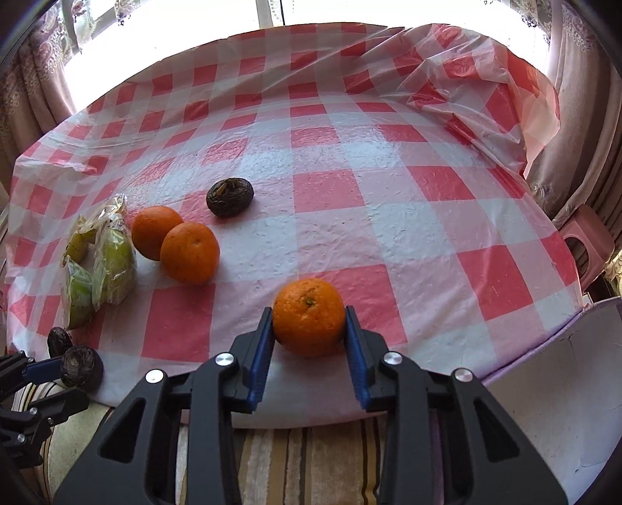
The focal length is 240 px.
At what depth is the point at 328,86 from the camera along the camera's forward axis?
0.397 metres

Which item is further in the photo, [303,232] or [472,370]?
[303,232]

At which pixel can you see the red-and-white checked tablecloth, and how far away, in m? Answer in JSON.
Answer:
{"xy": [389, 218], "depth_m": 0.176}

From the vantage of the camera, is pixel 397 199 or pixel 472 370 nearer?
pixel 472 370

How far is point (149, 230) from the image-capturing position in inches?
5.66

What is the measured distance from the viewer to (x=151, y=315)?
0.143 meters

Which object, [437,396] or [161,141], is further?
[161,141]

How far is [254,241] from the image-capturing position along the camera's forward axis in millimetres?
174

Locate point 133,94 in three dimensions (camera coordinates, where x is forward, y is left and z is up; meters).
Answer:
(0.368, 0.438, 0.400)

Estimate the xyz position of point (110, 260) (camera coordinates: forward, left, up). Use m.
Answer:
(0.122, 0.136, -0.004)

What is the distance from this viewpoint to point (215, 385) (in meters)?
0.064

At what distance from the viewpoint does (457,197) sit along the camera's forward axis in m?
0.186

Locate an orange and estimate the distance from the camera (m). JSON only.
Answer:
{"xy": [308, 316], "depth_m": 0.100}

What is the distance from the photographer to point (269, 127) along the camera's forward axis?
11.96 inches

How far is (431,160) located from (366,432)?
0.845 feet

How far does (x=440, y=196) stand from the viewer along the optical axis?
0.615 feet

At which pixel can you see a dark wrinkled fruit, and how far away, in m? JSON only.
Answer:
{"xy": [229, 201], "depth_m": 0.180}

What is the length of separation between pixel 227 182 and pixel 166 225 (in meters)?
0.061

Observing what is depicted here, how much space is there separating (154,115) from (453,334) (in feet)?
2.046

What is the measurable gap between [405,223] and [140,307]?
0.702 ft
